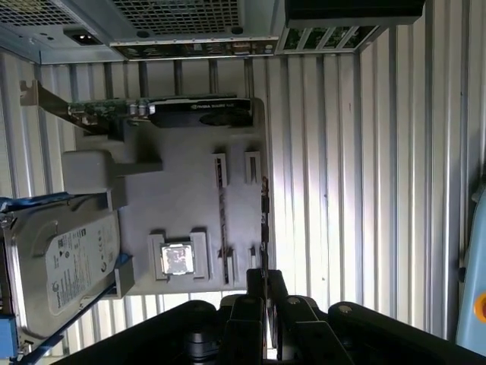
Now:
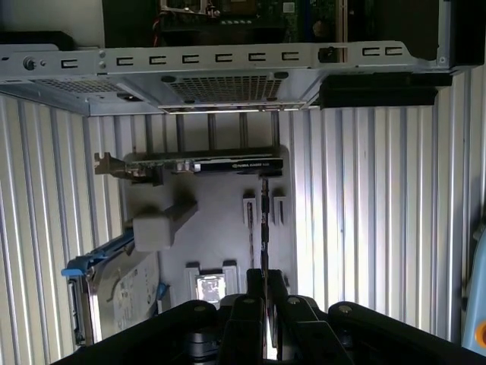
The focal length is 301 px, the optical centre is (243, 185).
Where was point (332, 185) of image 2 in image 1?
[313, 144]
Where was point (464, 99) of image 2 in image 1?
[461, 45]
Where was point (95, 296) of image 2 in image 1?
[14, 248]
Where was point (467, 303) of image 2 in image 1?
[465, 274]
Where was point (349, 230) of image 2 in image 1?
[333, 195]
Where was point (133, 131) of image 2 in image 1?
[90, 82]
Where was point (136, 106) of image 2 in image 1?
[93, 53]
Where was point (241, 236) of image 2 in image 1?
[211, 200]
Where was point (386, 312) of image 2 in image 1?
[375, 287]
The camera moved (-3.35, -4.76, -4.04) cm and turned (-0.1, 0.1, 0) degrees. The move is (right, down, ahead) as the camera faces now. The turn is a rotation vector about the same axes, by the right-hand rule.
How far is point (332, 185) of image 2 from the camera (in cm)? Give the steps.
In image 1: (313, 144)
Lens distortion: small
Without the rotation = (313, 144) rotated by (0.1, -0.1, 0) degrees = (312, 143)
Parallax in y = 143 - 185 = -42 px
Pixels from centre = 143 - 185 = -42 px
Depth = (focal length * move down - pixels from centre * move ahead) / parallax = (301 * (-4.76) - (-42) * (-4.04)) / (-42) = (-1432.76 - 169.68) / (-42) = -1602.44 / (-42) = 38.2 cm
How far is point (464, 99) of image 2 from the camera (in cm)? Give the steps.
In image 1: (461, 45)
Lens distortion: small
Without the rotation = (461, 45) rotated by (0.1, -0.1, 0) degrees = (460, 45)
Parallax in y = 45 - 99 = -54 px
Pixels from centre = 45 - 185 = -140 px
Depth = (focal length * move down - pixels from centre * move ahead) / parallax = (301 * (-4.76) - (-140) * (-4.04)) / (-54) = (-1432.76 - 565.6) / (-54) = -1998.36 / (-54) = 37.0 cm
